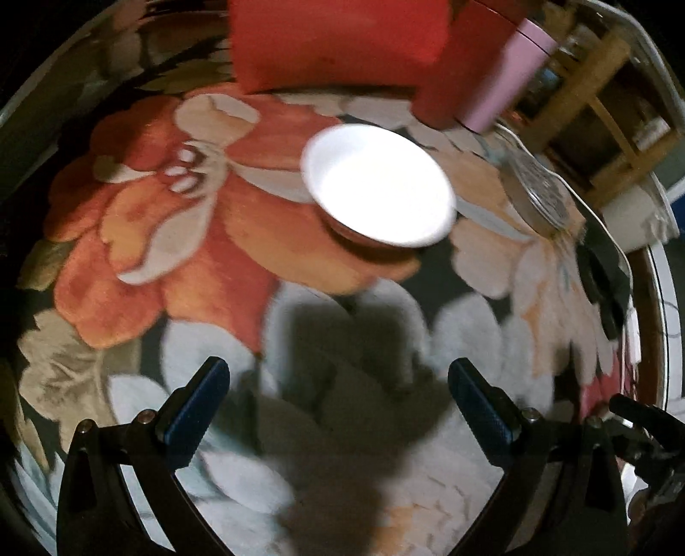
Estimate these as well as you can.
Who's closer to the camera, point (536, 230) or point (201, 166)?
That's point (201, 166).
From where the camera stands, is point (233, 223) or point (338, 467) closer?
The closer one is point (338, 467).
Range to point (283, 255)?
It's about 18.4 cm away.
